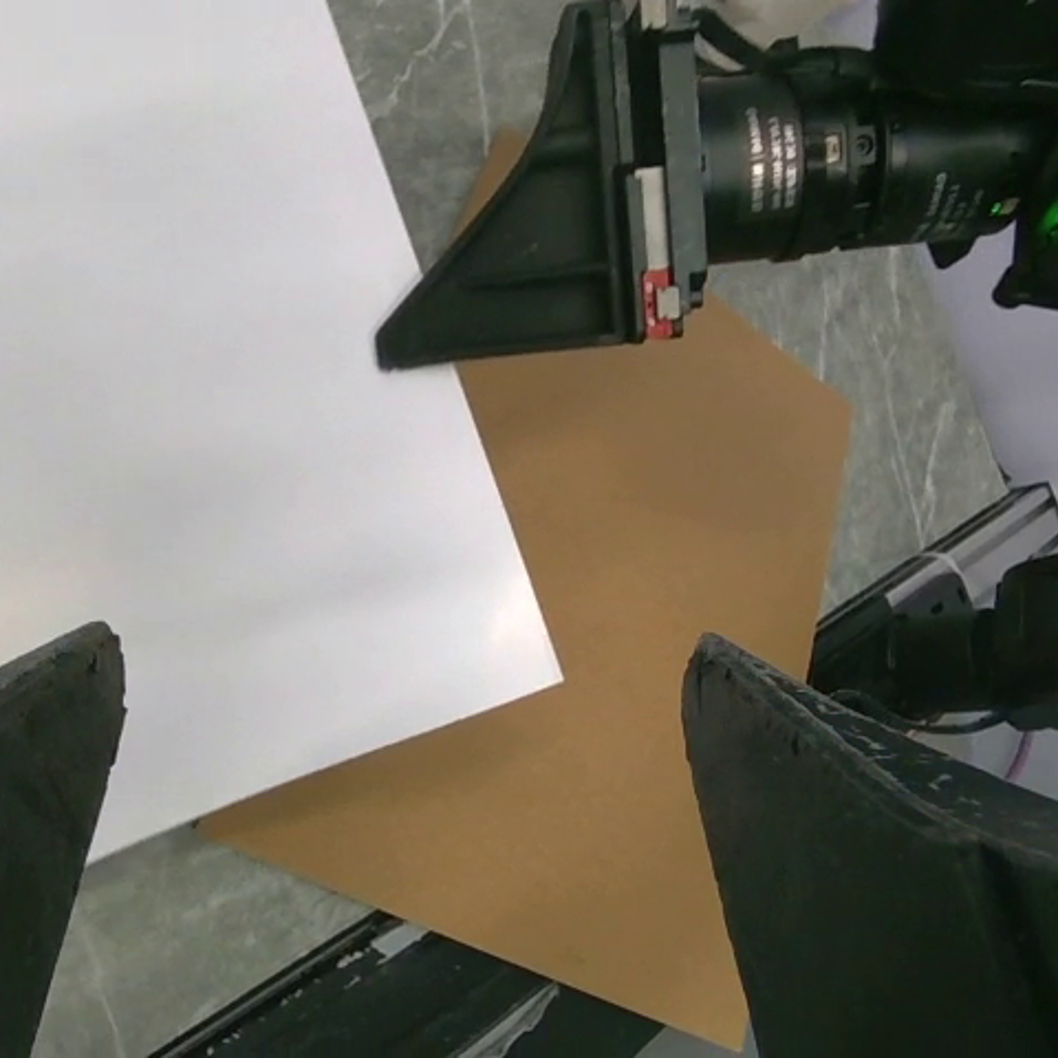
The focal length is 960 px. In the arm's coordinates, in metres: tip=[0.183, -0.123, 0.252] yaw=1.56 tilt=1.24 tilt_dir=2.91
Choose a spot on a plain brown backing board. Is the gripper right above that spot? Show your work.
Plain brown backing board: pixel (510, 827)
Spot straight below the gripper: (67, 742)
Error right in the image: about 0.195 m
Error up in the image: about -0.029 m
Image right, in the arm's axes = (cos(yaw), sin(yaw)) = (cos(1.56), sin(1.56)) = (0.011, 1.000)
Image up, in the arm's axes = (-sin(yaw), cos(yaw)) = (-1.000, 0.011)
Move = error right * image right + error up * image up = 0.195 * (0.011, 1.000) + (-0.029) * (-1.000, 0.011) = (0.031, 0.195) m
Goal = tip + move = (0.183, -0.123) + (0.031, 0.195) = (0.214, 0.072) m
Distance to move = sqrt(0.031^2 + 0.195^2) = 0.197 m
Lined up (within 0.02 m)? 0.197 >= 0.02, so no
